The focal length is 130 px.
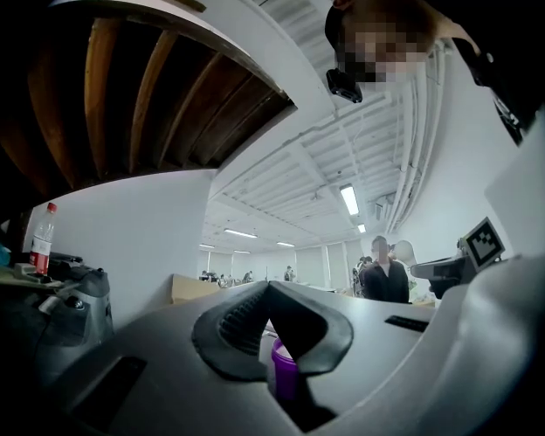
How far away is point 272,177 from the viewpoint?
201.9cm

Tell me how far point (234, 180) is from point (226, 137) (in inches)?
25.52

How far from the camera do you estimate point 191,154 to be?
1235 millimetres

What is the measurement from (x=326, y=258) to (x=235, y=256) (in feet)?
12.457

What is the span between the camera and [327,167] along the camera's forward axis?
1.795m

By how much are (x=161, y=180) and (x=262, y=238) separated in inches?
154.27

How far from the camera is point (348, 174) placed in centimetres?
189.4

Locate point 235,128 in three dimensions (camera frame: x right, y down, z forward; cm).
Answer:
(-32.6, -79.8, 101.7)

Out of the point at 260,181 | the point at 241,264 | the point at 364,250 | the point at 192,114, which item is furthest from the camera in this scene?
the point at 241,264

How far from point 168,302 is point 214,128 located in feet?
5.442

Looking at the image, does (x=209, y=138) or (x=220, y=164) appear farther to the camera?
(x=220, y=164)

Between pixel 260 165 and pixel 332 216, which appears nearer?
pixel 260 165

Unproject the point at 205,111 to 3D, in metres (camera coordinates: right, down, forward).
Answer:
(-0.467, -0.759, 0.716)

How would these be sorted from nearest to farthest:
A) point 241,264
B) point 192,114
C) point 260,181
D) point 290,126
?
1. point 192,114
2. point 290,126
3. point 260,181
4. point 241,264

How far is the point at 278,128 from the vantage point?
1012 millimetres

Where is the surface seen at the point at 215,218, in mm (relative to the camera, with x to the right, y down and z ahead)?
(-1514, 25, 3315)

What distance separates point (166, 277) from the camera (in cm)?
95.5

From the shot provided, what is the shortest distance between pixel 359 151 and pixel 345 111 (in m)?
0.854

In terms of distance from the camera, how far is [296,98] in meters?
0.762

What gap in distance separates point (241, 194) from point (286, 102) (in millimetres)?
1742

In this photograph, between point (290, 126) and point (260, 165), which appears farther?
point (260, 165)

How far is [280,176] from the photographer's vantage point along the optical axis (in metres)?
1.978

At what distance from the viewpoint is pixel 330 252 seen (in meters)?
5.027
